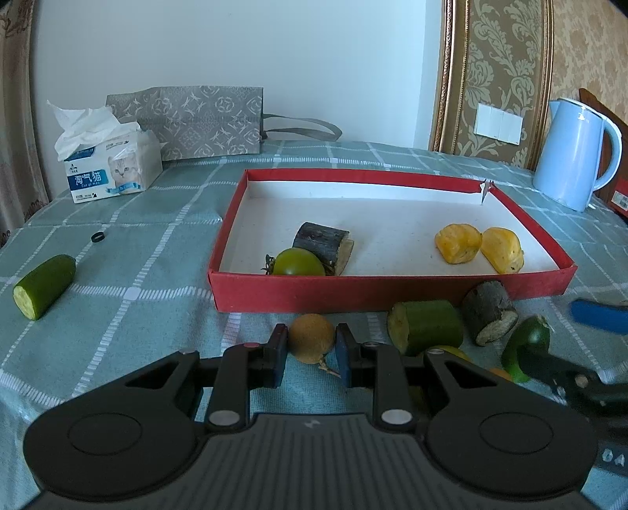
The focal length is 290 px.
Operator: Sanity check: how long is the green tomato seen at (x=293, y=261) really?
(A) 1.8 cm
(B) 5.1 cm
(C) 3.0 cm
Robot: (C) 3.0 cm
